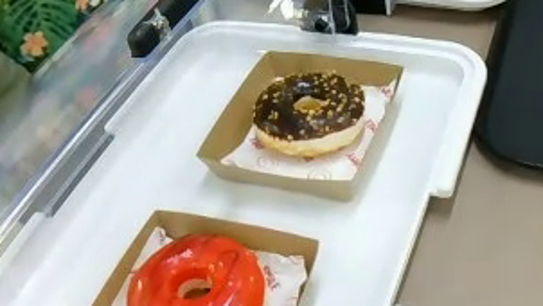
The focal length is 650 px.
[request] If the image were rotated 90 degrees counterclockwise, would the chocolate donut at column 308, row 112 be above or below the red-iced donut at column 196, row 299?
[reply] Above
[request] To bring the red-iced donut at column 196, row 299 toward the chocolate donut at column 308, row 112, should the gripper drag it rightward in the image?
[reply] Yes
